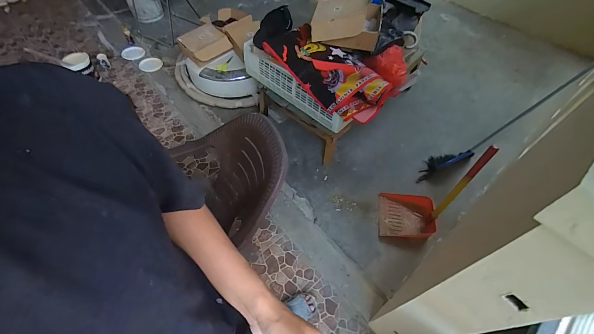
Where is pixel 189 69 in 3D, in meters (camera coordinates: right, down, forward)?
(-0.781, -0.714, 2.034)

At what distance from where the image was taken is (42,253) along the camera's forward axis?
0.525ft

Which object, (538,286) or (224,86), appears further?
(224,86)

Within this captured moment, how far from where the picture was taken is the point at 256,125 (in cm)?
110.7

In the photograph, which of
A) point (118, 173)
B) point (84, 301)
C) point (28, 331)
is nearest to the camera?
point (28, 331)

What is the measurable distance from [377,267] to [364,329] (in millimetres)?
286

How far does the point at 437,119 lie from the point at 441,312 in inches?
62.73

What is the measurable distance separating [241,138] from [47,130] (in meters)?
1.028

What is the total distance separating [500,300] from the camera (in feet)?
1.770

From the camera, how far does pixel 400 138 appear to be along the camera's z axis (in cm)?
191.6

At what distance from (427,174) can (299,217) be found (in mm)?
834

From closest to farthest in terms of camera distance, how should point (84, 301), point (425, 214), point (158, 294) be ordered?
1. point (84, 301)
2. point (158, 294)
3. point (425, 214)

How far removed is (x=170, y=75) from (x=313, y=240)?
170.8cm

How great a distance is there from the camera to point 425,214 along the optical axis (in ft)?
5.073

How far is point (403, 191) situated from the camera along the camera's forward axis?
161.7 cm

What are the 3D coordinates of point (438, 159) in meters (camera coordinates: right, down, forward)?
(0.929, -0.050, 1.834)

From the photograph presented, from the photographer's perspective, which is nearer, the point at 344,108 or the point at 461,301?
the point at 461,301

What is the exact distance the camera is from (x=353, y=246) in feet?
4.781

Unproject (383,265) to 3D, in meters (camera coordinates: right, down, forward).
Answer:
(0.436, 0.499, 1.406)

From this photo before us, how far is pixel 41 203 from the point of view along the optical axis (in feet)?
0.530

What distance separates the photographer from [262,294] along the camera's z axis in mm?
377

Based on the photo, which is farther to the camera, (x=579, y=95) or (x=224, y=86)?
(x=224, y=86)

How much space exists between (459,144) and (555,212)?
1.681 metres
